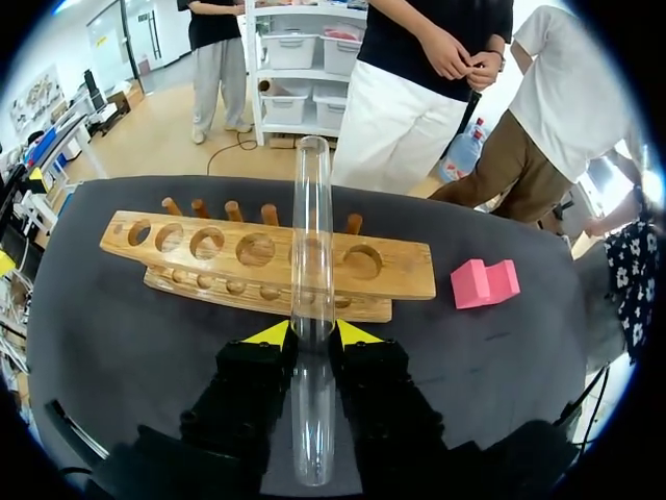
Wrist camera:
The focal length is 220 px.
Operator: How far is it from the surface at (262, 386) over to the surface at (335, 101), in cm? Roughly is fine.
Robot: about 138 cm
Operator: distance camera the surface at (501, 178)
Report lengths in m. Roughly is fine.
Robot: about 0.54 m
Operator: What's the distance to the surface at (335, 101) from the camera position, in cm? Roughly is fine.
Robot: about 111 cm
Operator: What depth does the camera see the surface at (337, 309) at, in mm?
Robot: about 175 mm
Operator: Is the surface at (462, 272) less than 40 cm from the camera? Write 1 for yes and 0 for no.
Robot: 1
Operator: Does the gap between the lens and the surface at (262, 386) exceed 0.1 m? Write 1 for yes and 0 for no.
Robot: 0
